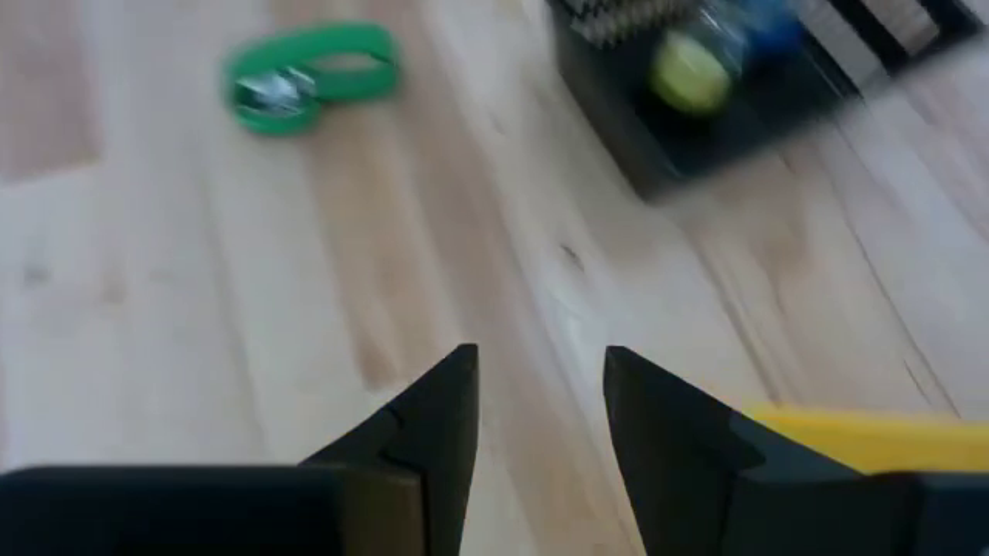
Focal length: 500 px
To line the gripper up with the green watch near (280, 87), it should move 10.9 cm left and 5.8 cm up.
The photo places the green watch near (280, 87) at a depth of 22.8 cm.
